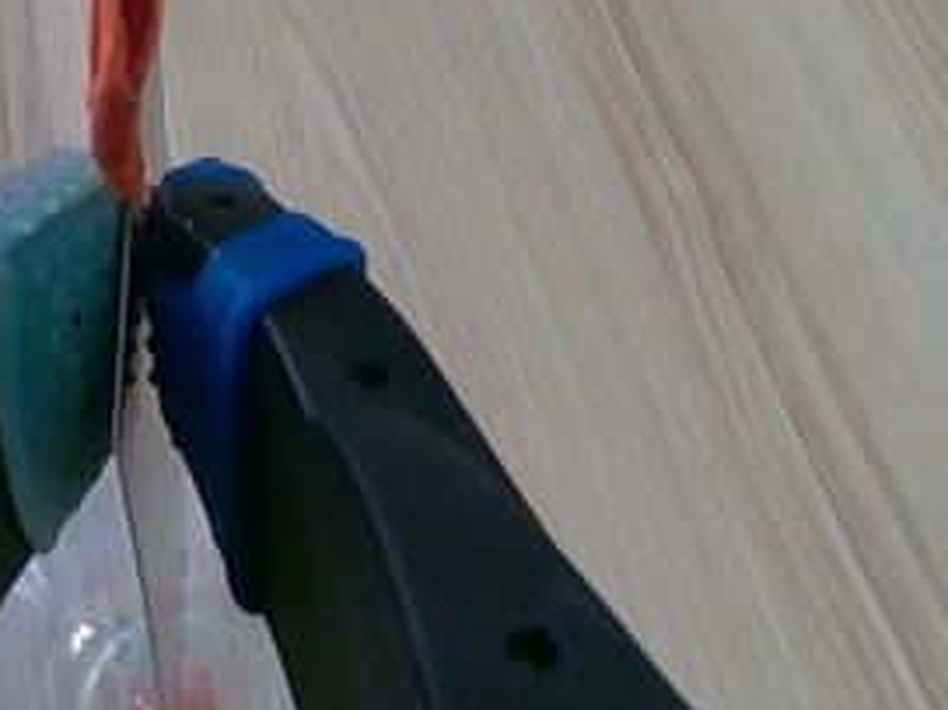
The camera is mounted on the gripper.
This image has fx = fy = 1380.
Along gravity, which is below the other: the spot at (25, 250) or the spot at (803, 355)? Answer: the spot at (803, 355)
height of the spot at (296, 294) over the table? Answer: 26.0 centimeters
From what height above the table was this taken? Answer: 35.2 centimeters
